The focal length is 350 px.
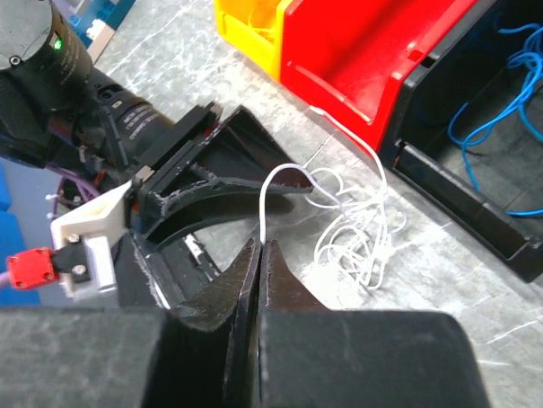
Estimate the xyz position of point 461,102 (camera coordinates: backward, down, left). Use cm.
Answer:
(-24.9, -7.2, -13.6)

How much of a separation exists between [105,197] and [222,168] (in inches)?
2.91

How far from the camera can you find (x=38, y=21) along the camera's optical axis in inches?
6.93

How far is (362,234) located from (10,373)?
26.3 centimetres

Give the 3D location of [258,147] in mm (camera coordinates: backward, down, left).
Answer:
(-258, -41, 9)

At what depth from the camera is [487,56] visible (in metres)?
0.226

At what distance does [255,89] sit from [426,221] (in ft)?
0.730

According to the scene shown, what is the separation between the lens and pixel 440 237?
247 millimetres

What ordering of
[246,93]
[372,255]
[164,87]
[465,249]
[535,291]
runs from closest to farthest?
[535,291] → [465,249] → [372,255] → [246,93] → [164,87]

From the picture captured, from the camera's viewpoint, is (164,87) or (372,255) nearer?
(372,255)

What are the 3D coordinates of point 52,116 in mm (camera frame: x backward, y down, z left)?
(-233, -58, 145)

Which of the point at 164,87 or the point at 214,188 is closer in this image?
the point at 214,188

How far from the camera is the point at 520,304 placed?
215 millimetres

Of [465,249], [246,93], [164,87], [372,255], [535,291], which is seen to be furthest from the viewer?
[164,87]

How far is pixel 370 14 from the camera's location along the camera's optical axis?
1.027 ft

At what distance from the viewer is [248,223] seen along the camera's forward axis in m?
0.335

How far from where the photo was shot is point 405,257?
10.08 inches

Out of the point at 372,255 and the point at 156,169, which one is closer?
the point at 156,169

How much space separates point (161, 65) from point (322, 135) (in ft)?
0.913

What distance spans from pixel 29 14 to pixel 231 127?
0.401 feet

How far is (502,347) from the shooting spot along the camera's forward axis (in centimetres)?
21.4

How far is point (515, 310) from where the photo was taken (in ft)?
0.705

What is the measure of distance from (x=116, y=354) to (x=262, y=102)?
353mm
